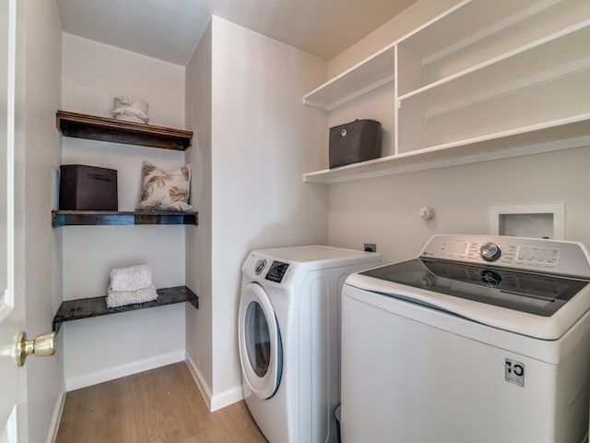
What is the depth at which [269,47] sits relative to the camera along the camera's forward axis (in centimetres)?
194

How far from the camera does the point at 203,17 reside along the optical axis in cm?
172

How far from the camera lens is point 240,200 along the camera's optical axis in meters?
1.80

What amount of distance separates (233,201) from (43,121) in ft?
3.32

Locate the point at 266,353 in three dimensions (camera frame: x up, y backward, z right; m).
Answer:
(-0.73, -1.50, -0.15)

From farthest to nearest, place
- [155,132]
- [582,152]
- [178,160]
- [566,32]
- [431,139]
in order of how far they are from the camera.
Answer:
[178,160] → [155,132] → [431,139] → [582,152] → [566,32]

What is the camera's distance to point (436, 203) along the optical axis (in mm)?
1541

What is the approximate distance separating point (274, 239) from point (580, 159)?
1.60 m

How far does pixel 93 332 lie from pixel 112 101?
5.62ft

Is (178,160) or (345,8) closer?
(345,8)

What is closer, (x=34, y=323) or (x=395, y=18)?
(x=34, y=323)

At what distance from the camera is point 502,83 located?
127 centimetres

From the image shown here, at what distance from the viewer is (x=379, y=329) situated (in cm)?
91

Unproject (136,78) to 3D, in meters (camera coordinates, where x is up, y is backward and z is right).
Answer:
(1.11, -2.14, -1.24)

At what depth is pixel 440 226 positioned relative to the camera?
1521 mm

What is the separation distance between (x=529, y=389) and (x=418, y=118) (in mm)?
1348

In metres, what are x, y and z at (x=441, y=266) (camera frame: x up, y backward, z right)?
(-0.20, -1.21, 0.64)

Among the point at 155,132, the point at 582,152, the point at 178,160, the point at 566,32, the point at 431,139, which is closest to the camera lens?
the point at 566,32

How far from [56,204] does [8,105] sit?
152 cm

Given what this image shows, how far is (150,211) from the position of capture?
1.89 meters

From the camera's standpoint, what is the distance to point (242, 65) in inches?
71.9

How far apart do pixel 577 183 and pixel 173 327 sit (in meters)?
2.67
